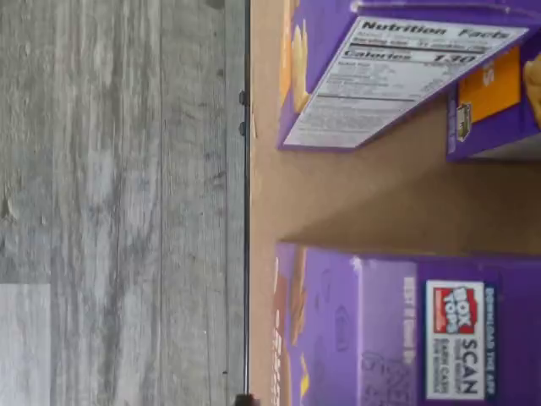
Seen from the camera, pixel 63,355 lies at a depth of 36.0 cm.
For pixel 446,207 versus pixel 379,385, closer to the camera is pixel 379,385.
Relative to the camera, pixel 319,389 sits at a depth of 14.4 cm.
Pixel 117,258 appears at a camera distance of 36.6 cm.
Of pixel 70,197 and pixel 418,173, the camera is farther from pixel 70,197.
